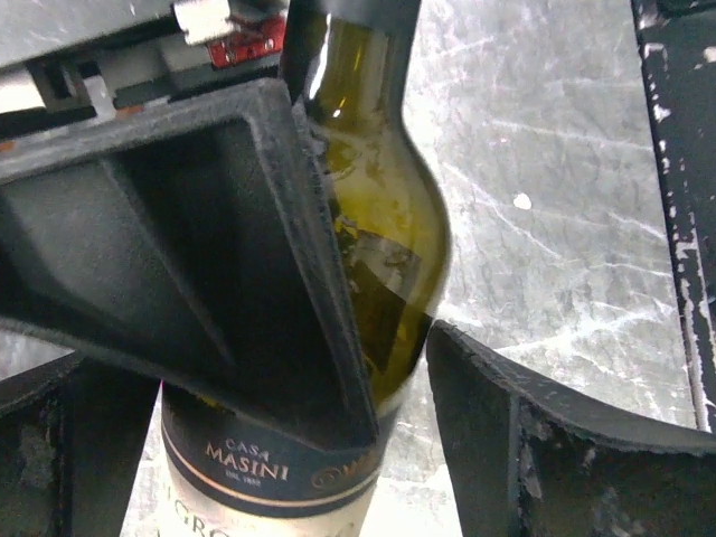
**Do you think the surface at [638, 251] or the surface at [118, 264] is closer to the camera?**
The surface at [118, 264]

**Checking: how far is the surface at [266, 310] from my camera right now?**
3.2 inches

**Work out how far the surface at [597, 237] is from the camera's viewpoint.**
11.6 inches

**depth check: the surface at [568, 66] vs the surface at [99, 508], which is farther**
The surface at [568, 66]

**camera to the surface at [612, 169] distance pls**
11.7 inches

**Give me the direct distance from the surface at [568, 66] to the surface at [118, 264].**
12.6 inches

